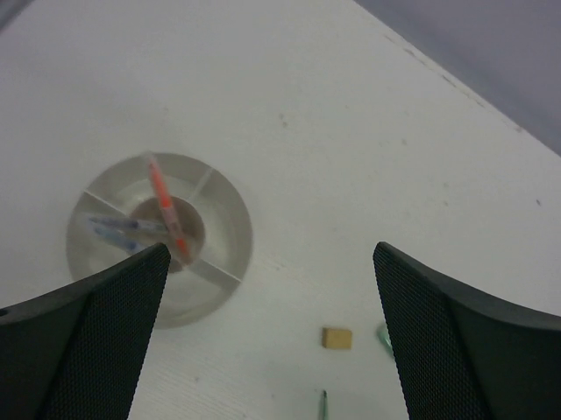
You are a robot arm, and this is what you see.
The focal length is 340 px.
### What's the z-distance of the grey-blue pen @ <123, 226> from the camera in m?
About 0.242 m.

### What's the distance from my viewpoint to the round white container @ <235, 229> in m?
About 0.311 m.

### From where the camera stands, is the orange pen @ <166, 205> or point <505, 254> closer?
The orange pen @ <166, 205>.

### Depth to point <409, 387>, please. (Unit: m)
About 0.112 m.

### I'd like the distance from the camera to point <234, 346>. (Unit: m)
About 0.371 m.

### Point <299, 270> from point <280, 146>, distance in m?
About 0.156 m.

